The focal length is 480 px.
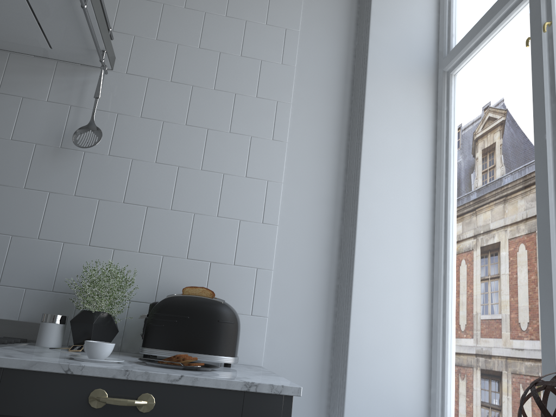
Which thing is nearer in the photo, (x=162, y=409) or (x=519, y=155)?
(x=162, y=409)

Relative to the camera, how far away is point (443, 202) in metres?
1.77

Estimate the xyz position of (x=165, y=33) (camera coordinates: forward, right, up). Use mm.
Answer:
(1893, -443, 686)

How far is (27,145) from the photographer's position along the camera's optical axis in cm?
170

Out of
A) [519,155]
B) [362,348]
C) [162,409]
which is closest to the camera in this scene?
[162,409]

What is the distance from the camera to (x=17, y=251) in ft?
5.27

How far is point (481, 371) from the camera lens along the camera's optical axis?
1.44 meters

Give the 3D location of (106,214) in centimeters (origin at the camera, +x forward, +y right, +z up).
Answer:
(169, -60, -2)

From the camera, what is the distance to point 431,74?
196cm

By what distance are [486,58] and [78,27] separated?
139 centimetres

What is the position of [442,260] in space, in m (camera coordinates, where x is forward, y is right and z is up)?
(1.72, 0.59, -0.18)

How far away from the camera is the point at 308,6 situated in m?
2.04

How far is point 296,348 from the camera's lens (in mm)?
1688

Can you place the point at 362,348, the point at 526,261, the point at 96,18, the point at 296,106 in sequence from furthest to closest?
the point at 296,106 > the point at 362,348 > the point at 96,18 > the point at 526,261

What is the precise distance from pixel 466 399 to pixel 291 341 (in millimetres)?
587

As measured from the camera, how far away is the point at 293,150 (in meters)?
1.87

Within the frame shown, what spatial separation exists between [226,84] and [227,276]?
748mm

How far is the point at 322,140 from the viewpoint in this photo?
1.90 metres

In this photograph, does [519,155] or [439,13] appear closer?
[519,155]

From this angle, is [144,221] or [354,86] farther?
[354,86]

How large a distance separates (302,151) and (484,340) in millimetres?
916

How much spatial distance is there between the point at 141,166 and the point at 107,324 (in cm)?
58

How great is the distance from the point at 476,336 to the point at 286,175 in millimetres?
858
